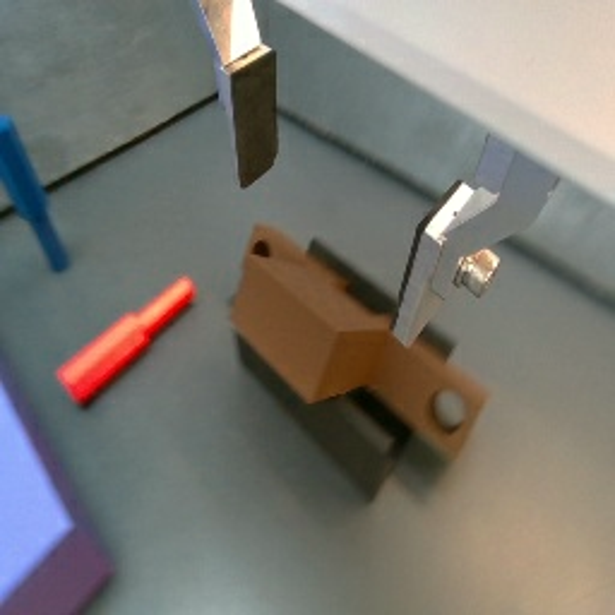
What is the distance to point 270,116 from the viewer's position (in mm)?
160

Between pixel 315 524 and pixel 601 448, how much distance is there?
188 millimetres

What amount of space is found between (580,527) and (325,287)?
180 mm

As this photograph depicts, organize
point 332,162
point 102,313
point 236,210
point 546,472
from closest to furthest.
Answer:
point 546,472 → point 102,313 → point 236,210 → point 332,162

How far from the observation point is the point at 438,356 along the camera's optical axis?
24.2 centimetres

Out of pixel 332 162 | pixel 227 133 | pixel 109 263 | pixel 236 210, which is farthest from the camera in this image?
pixel 227 133

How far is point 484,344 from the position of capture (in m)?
0.284

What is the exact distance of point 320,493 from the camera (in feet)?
0.741

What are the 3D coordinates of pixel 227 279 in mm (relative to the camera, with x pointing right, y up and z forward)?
(-63, 19, 323)

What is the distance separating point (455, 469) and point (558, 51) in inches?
8.41

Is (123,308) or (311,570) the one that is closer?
(311,570)

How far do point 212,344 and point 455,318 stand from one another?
7.51 inches

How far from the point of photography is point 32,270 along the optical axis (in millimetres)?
330

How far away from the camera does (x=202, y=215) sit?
0.371 m

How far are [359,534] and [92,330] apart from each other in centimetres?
22.9

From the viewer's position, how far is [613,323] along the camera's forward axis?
0.968 ft

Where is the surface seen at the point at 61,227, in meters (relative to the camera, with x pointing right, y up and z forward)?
(-0.232, 0.061, 0.362)

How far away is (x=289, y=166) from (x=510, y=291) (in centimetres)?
24.0

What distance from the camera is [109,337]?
0.862 feet

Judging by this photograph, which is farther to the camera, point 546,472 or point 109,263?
point 109,263

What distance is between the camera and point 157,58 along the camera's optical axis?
0.456 meters

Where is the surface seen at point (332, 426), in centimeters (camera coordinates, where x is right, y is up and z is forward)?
(1.9, -5.0, 21.6)

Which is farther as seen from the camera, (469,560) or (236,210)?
(236,210)
